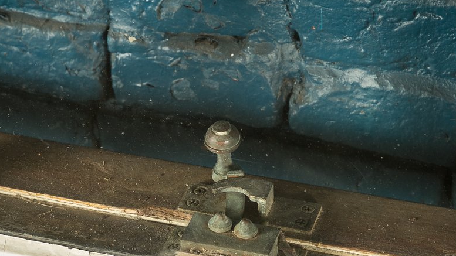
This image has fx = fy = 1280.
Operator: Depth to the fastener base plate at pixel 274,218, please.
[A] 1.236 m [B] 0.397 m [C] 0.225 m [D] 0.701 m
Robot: [D]
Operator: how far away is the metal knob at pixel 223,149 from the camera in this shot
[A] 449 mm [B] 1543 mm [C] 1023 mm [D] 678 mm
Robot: [D]
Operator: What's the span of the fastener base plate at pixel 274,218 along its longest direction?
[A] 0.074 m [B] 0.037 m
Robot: [A]
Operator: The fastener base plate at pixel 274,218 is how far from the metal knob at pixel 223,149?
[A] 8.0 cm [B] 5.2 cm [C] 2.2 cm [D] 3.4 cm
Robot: [B]
